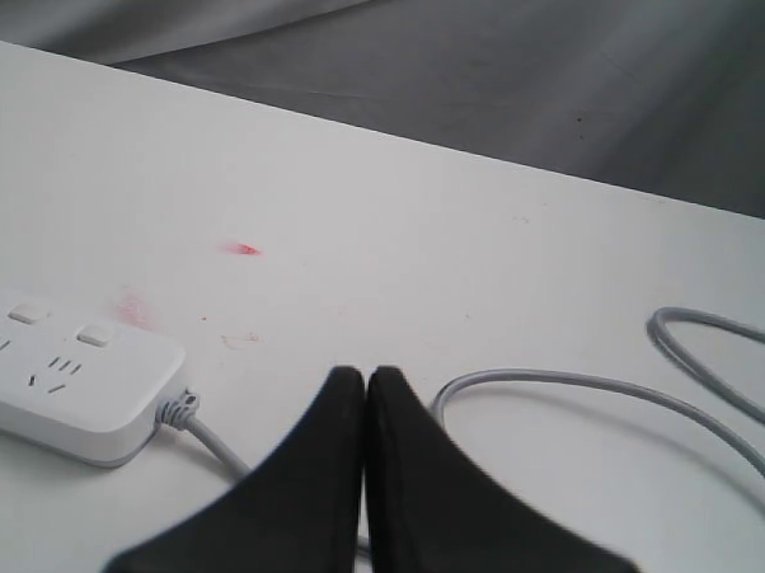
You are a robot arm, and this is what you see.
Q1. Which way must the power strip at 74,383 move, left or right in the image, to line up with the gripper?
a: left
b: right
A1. b

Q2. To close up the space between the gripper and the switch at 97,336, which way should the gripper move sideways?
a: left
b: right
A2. a

